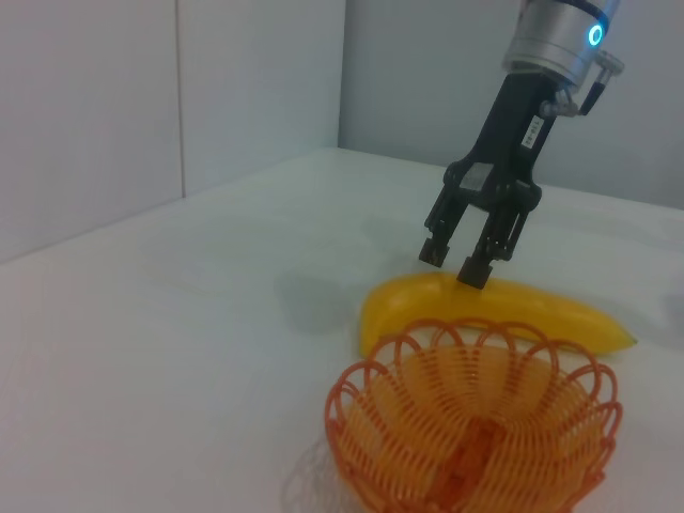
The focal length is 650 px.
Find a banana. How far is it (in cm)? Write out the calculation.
Location: (534, 310)
Edges: (359, 313), (605, 313)
Apparent span = 605 − 359 = 246 px
Physical span ≈ 17.6 cm
Depth = focal length × physical span ÷ apparent span = 650 × 17.6 ÷ 246 = 46.5 cm
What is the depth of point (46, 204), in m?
0.567
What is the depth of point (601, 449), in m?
0.298
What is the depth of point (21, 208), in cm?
54.5
